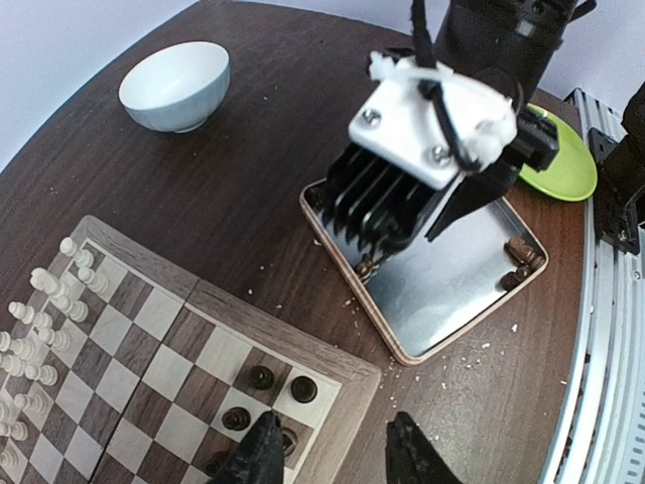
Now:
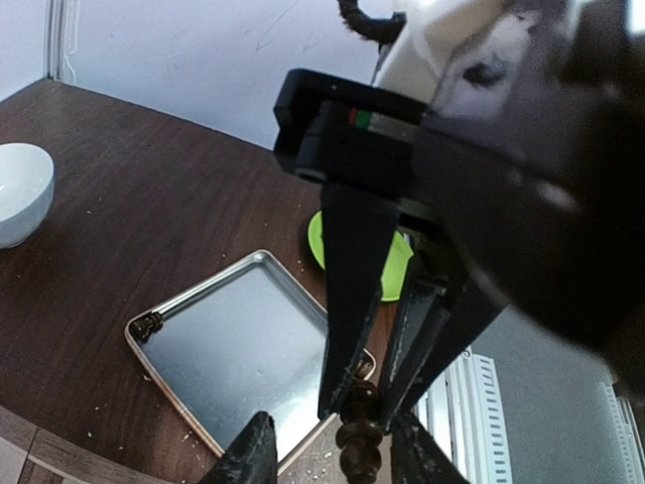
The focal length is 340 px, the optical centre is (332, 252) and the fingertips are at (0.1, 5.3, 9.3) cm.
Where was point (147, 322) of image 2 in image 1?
[323, 190]
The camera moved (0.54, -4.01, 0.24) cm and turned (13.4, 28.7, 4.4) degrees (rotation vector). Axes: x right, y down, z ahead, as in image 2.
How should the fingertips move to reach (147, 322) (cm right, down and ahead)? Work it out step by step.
Match in image 1: (323, 190)
Lens distortion: too large to triangulate
Depth by eye ≈ 25.0 cm
Right of the camera ≈ -15.3 cm
Down from the camera ≈ 5.8 cm
From the fingertips = (right, down, depth) − fingertips = (-15.3, 5.8, 25.0) − (0.1, 5.3, 9.3) = (-15.4, 0.5, 15.7) cm
Between the fingers? no
